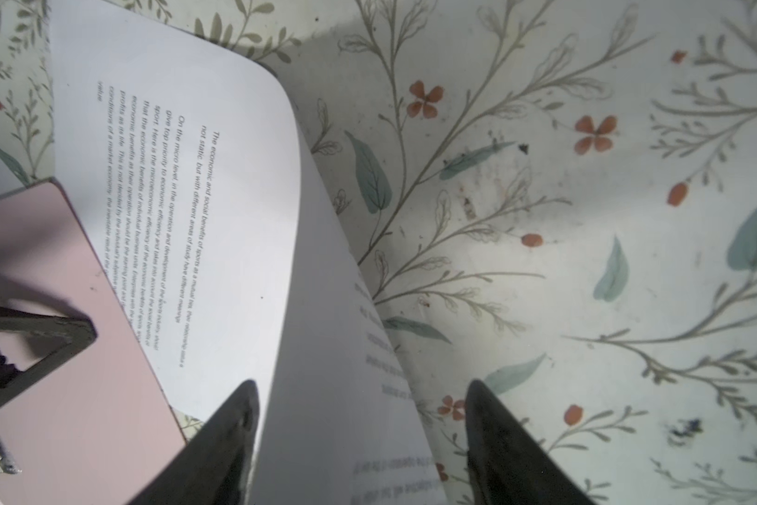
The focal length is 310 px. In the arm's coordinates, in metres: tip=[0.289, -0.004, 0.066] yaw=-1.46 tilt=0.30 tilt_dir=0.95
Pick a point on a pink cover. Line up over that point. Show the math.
Pink cover: pixel (89, 433)
Spot straight below the gripper: (387, 298)
Gap right in the image ≈ -0.228 m
Gap up in the image ≈ -0.136 m
Image right, in the arm's axes = (cos(yaw), sin(yaw)) = (cos(-1.46), sin(-1.46)) = (0.111, -0.994)
Image up, in the arm's axes = (-sin(yaw), cos(yaw)) = (0.994, 0.111)
Move = gap right * image right + gap up * image up = -0.228 * (0.111, -0.994) + (-0.136) * (0.994, 0.111) = (-0.160, 0.212) m
New position = tip + move = (0.289, -0.004) + (-0.160, 0.212) = (0.129, 0.208) m
Distance to move = sqrt((-0.160)^2 + 0.212^2) = 0.266 m
Lined up already (within 0.02 m)? 0.266 >= 0.02, so no
